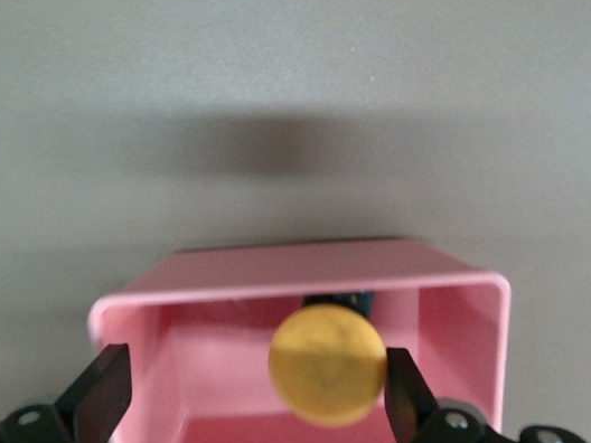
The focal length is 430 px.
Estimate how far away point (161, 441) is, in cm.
19.2
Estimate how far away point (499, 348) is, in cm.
16.1
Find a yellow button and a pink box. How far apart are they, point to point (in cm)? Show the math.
Yellow button: pixel (327, 366), depth ≈ 13.8 cm
Pink box: pixel (299, 262), depth ≈ 18.4 cm
Difference in the image plane ≈ 2.8 cm
Depth difference = 18.4 - 13.8 = 4.6 cm
Total distance = √(difference in the image plane² + depth difference²) = √(2.8² + 4.6²) = 5.4 cm
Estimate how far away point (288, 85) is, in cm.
20.5
